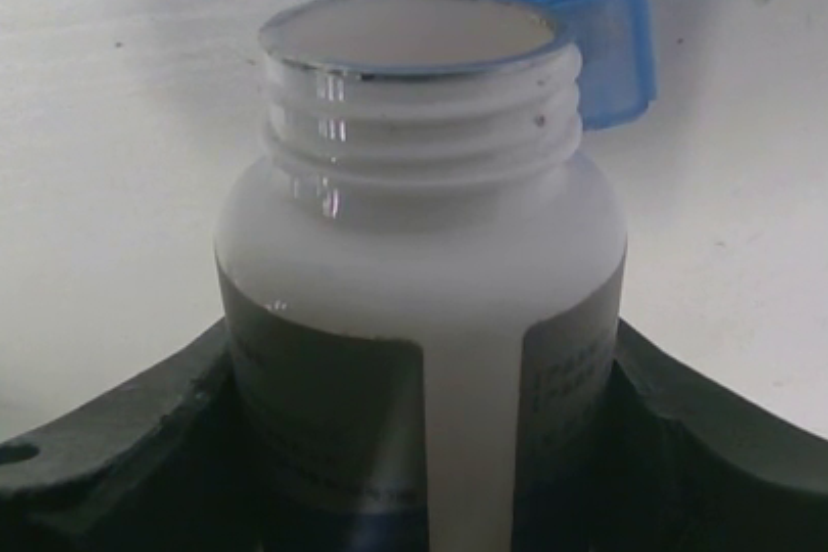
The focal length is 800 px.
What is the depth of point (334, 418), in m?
0.09
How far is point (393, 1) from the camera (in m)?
0.10
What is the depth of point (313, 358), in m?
0.09
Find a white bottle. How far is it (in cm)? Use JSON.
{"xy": [424, 240], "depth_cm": 8.5}
